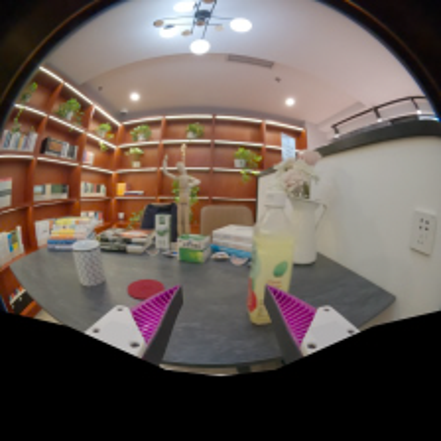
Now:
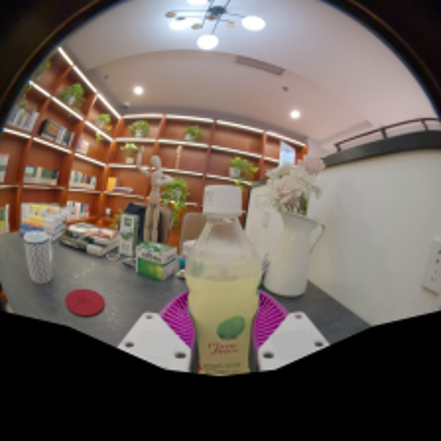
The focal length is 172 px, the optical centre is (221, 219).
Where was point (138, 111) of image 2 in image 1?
[137, 116]
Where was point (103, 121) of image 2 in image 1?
[104, 130]
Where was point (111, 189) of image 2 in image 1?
[121, 194]
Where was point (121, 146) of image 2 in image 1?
[125, 152]
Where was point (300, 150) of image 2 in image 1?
[299, 135]
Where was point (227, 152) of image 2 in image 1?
[230, 145]
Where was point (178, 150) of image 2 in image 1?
[182, 148]
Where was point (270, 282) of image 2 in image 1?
hidden
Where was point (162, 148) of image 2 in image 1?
[166, 148]
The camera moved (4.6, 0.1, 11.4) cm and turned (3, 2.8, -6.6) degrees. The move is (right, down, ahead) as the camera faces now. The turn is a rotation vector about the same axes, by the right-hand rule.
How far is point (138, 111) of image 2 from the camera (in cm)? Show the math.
In image 1: (137, 116)
Lens distortion: too large to triangulate
Depth by eye ≈ 218.3 cm
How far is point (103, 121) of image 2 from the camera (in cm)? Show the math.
In image 1: (104, 130)
Lens distortion: too large to triangulate
Depth by eye ≈ 174.3 cm
